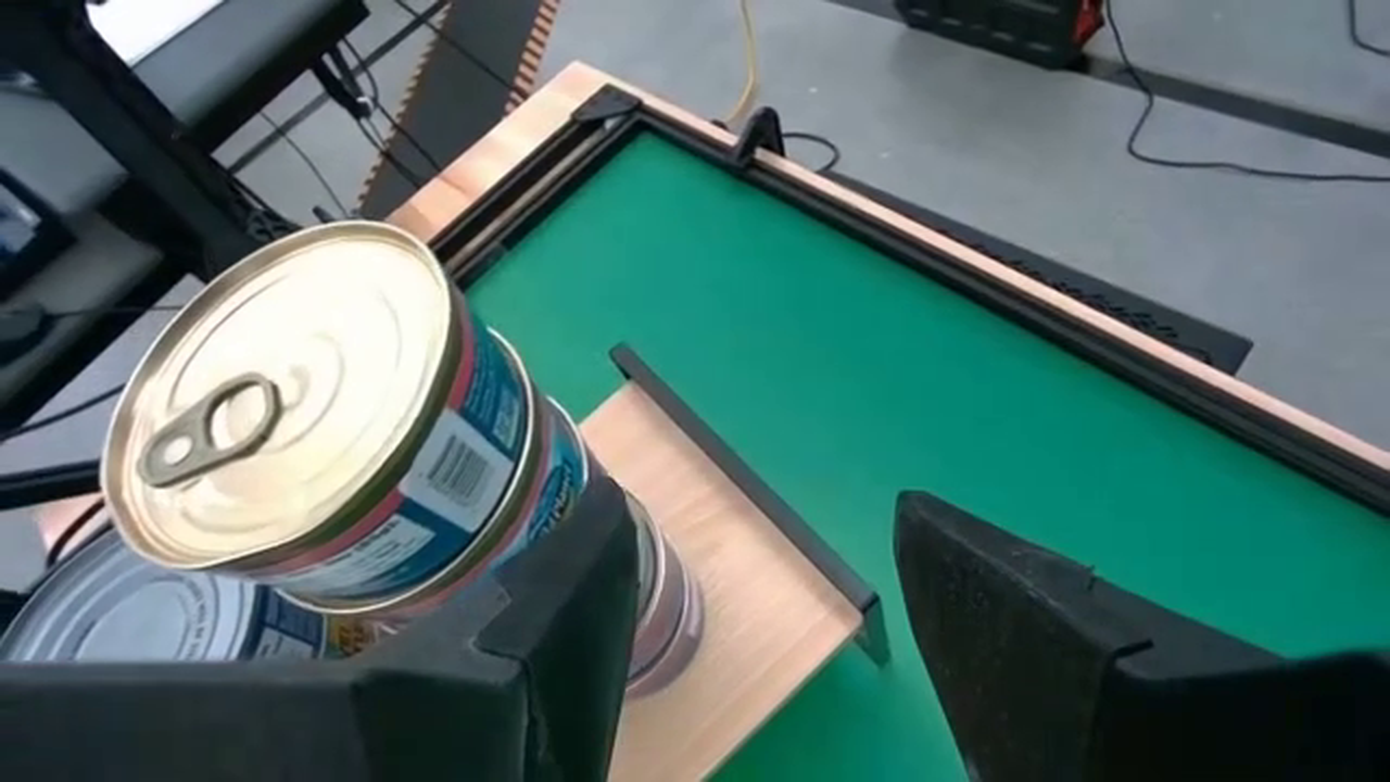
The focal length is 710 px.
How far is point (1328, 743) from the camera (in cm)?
3.9
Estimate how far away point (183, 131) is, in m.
0.52
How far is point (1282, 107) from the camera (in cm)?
169.6
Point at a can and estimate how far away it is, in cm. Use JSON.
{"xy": [316, 437], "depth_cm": 14.7}
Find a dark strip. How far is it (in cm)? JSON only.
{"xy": [765, 498], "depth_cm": 34.7}
